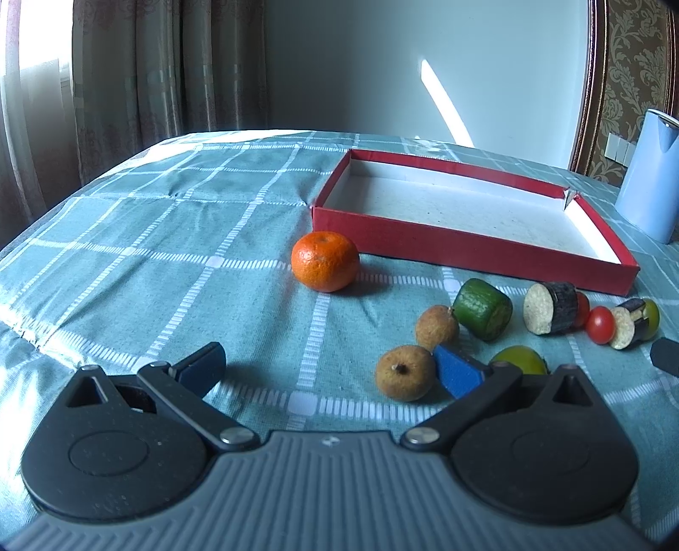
Pixel (236, 33) is how far from the camera?
35.2 inches
Between the orange tangerine located at (326, 267) and pixel (429, 107), which is nearer the lens?
the orange tangerine located at (326, 267)
Could you work out the distance between the red tray located at (467, 248) and the orange tangerine located at (326, 267)?
4.3 inches
